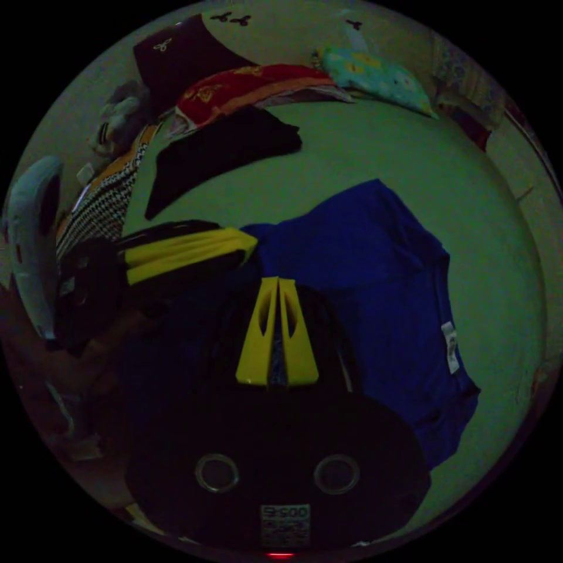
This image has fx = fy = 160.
How far is it from the point at (365, 176) over to the point at (296, 159) in cm? Reply in plain English.

Somewhere around 16.6 cm.

Quick one: depth of the point at (269, 218) in cm? Reply in plain English.

It's roughly 28.5 cm from the lens.

Is the point at (354, 268) in front of the point at (296, 159), as seen from the camera?

yep

How far off is the point at (419, 283) from the point at (360, 171) in cm? Reply in plain English.

Straight line: 27.8 cm.

